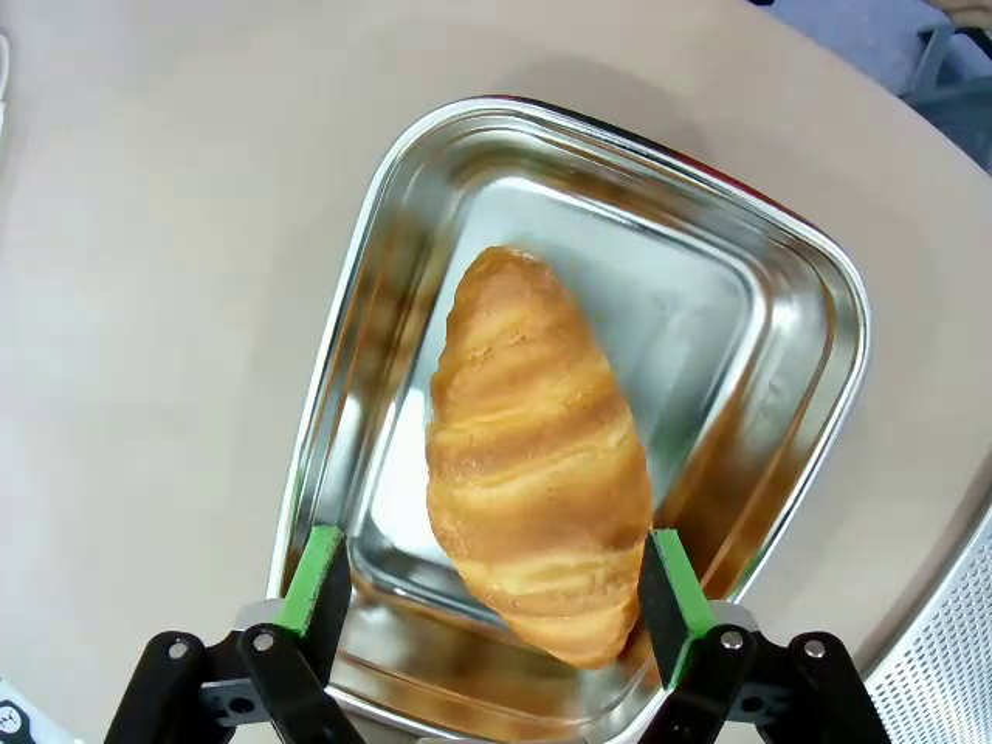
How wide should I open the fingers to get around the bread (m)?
approx. 0.062 meters
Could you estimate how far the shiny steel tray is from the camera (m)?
approx. 0.162 meters
